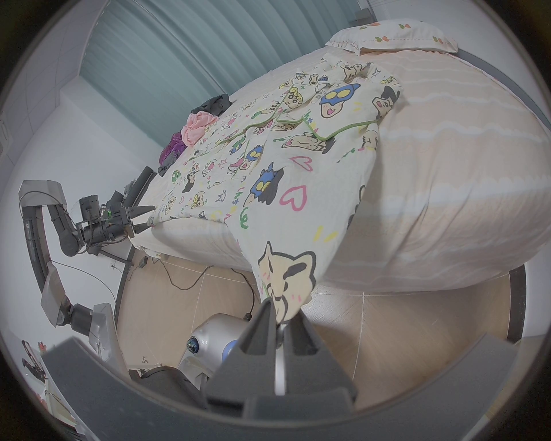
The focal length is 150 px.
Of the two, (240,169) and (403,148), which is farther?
(240,169)

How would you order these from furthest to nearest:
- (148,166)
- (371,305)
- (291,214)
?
(148,166) → (371,305) → (291,214)

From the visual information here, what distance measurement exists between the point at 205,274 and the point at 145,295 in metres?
1.03

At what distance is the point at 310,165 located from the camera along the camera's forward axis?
11.5 centimetres

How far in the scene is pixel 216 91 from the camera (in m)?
1.30

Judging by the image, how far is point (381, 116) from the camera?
122mm

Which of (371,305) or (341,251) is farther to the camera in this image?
(371,305)

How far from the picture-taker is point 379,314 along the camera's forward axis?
34.2cm

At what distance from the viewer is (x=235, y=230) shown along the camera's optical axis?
13.5cm

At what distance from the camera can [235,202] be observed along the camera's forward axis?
0.16 meters

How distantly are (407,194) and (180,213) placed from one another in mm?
339

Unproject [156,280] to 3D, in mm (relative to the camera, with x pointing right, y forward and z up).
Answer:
(-1096, 1085, -549)

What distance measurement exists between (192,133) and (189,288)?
865 mm

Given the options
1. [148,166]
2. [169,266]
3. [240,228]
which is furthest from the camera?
[148,166]

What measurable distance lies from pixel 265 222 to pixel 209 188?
0.567ft

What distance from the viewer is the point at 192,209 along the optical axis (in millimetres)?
240

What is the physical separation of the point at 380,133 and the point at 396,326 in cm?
50.0

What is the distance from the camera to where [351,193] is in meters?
0.08

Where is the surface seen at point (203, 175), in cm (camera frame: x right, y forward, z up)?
(-14.6, 27.8, 9.2)

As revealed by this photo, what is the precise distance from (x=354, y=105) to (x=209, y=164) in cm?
28.1

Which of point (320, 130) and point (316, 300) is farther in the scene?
point (316, 300)

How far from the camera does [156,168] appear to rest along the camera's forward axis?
81.90 inches

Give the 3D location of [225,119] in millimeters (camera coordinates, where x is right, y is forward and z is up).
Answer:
(-184, 469, 375)
